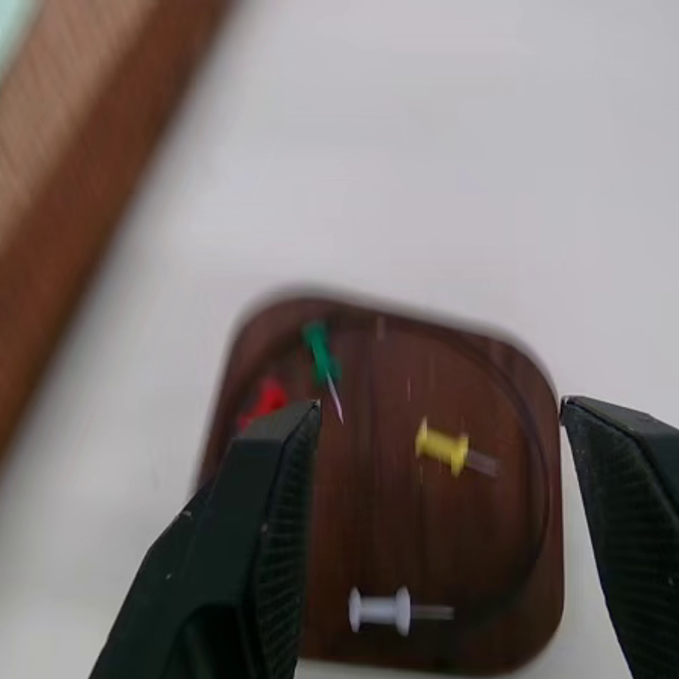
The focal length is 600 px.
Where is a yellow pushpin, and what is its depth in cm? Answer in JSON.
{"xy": [432, 444], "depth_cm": 16.0}
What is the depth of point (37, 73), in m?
0.164
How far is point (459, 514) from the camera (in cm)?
15.5
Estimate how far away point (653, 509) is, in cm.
6.9
